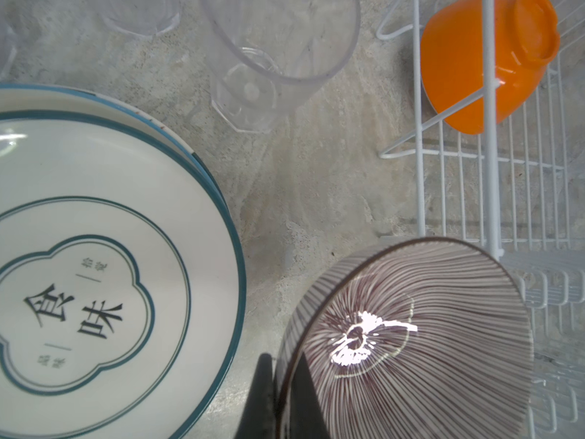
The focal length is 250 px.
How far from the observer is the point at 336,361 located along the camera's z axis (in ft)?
0.46

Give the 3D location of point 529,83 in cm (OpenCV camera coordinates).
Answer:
(20.0, -10.7, 22.2)

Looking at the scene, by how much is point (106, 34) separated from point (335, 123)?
0.19m

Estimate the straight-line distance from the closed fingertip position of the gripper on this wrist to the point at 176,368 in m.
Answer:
0.09

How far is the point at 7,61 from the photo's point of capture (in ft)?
0.49

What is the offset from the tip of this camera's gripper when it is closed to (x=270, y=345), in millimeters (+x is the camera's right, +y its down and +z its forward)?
(-13, 44, 107)

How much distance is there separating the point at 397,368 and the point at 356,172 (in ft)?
0.51

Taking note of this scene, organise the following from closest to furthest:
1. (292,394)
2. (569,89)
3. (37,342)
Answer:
(292,394) → (37,342) → (569,89)

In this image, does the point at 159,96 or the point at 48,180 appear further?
the point at 159,96

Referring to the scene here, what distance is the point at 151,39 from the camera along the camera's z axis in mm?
180

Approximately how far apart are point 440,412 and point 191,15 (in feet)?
0.96

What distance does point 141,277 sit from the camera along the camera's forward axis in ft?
0.46

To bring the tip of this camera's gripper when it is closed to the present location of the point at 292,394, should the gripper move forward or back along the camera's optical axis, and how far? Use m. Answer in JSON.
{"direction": "back", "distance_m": 0.021}

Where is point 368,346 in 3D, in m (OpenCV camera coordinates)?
(0.044, 0.069, 0.144)

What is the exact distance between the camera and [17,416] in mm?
113

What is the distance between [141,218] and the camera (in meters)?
0.14

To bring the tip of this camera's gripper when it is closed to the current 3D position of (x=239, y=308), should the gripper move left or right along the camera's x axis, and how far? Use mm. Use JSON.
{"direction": "left", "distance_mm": 28}

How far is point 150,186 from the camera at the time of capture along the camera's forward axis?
14.3 centimetres

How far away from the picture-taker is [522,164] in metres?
0.33

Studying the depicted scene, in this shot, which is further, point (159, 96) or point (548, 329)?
point (548, 329)

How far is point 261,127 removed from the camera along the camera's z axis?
0.665 ft

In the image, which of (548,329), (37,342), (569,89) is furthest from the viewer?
(569,89)

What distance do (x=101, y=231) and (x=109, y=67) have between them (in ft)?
0.37

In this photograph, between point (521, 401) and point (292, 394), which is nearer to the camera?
point (292, 394)

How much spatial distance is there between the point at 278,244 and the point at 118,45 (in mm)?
181

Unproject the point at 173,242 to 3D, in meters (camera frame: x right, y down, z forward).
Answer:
(-0.075, 0.014, 0.149)
